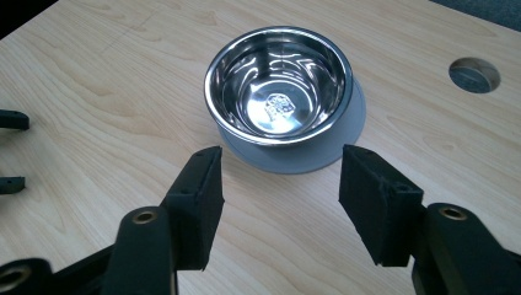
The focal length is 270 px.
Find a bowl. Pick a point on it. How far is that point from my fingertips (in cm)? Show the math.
Where the fingertips would meet: pixel (281, 162), depth ≈ 11.2 cm
Bowl: pixel (279, 78), depth ≈ 30.0 cm
Forward = object depth − fingertip depth = 30.0 − 11.2 = 18.8 cm
Right of the fingertips ≈ 1.3 cm
Down from the fingertips ≈ -8.4 cm
Distance = √(forward² + right² + down²) = √(18.8² + 1.3² + (-8.4)²) = 20.6 cm
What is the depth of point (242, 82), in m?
0.291
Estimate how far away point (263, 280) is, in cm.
22.3
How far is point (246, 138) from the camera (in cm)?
22.6
